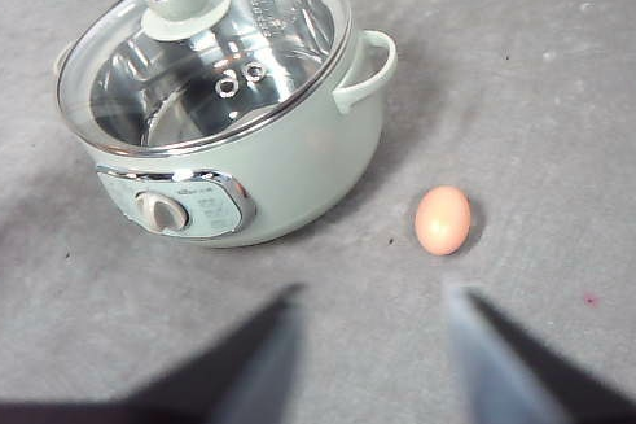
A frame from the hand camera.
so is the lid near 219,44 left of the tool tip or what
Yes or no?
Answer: yes
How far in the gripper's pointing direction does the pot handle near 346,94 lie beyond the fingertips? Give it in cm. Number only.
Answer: 30.0
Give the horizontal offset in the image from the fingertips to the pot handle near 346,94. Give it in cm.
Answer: left by 2.9
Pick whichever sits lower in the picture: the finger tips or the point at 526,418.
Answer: the point at 526,418
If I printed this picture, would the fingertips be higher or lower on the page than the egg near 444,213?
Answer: lower
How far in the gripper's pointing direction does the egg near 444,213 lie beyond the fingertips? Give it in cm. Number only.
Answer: 28.4
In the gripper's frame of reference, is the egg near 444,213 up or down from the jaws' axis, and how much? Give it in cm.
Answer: down by 10.8
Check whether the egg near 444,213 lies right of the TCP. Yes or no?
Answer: yes
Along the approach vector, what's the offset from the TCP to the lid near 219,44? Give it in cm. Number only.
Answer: 41.3
